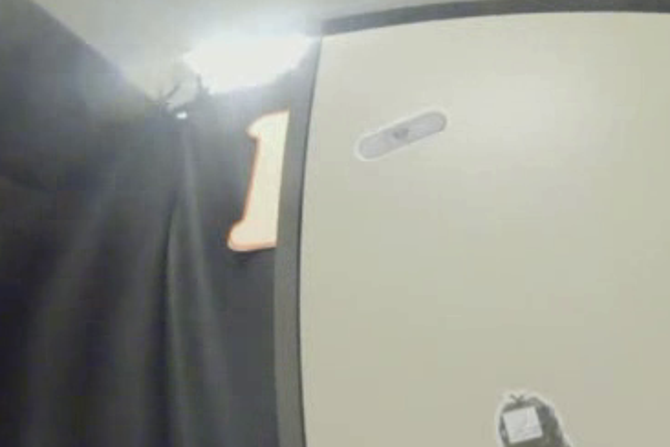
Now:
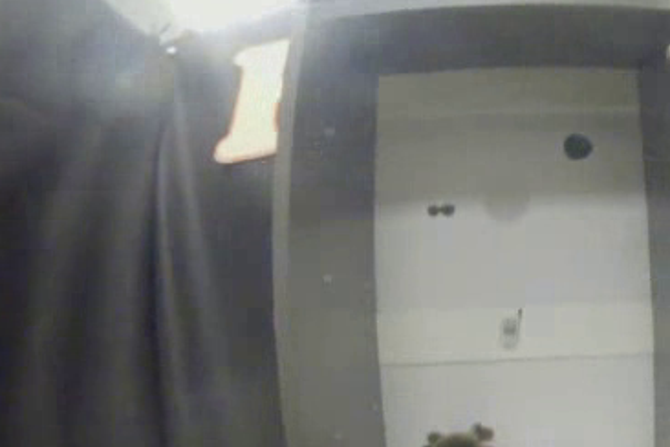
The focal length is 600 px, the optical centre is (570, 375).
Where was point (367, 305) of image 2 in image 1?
hidden
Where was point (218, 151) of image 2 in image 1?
[232, 238]
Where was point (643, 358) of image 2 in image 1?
out of view
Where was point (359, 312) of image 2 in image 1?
hidden
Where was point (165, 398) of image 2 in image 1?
out of view
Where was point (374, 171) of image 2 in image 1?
hidden
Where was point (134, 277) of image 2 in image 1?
[154, 366]
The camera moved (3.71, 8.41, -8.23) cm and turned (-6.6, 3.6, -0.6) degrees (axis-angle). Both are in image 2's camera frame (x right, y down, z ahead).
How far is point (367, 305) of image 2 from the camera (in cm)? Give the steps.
In image 1: hidden, so can't triangulate
Depth ≈ 66.2 cm
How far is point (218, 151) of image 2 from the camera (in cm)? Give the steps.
In image 1: (232, 238)
Lens distortion: too large to triangulate
Depth ≈ 92.8 cm
